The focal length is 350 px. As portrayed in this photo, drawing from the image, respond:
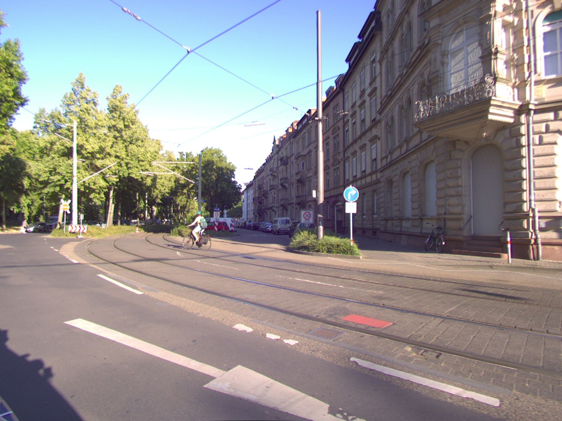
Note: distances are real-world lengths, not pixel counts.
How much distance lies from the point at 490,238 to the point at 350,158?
22422mm

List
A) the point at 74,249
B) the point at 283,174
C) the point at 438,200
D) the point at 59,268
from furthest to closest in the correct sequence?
the point at 283,174, the point at 74,249, the point at 438,200, the point at 59,268

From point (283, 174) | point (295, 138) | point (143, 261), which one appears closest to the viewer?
point (143, 261)

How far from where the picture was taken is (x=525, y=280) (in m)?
8.76

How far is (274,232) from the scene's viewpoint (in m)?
43.9

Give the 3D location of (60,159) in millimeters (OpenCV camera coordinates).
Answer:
(-21780, -4943, 33104)

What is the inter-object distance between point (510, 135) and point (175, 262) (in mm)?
12132

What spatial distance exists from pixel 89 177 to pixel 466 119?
32657mm

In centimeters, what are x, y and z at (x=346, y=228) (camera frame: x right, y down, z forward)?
(674, 182, 3692)

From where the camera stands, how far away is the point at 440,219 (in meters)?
15.8

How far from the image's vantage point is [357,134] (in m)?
32.4

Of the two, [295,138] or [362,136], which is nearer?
[362,136]

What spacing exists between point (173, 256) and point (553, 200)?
13.3m

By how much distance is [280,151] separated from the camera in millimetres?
72369

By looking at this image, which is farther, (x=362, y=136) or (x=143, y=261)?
(x=362, y=136)

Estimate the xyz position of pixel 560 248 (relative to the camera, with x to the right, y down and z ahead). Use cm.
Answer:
(876, 115, 1173)

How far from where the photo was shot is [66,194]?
1379 inches

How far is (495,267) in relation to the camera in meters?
11.3

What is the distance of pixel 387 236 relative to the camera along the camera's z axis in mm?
24471

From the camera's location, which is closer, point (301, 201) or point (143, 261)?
point (143, 261)

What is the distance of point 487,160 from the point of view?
45.3 ft

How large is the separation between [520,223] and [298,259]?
7.44m

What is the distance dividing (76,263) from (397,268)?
394 inches
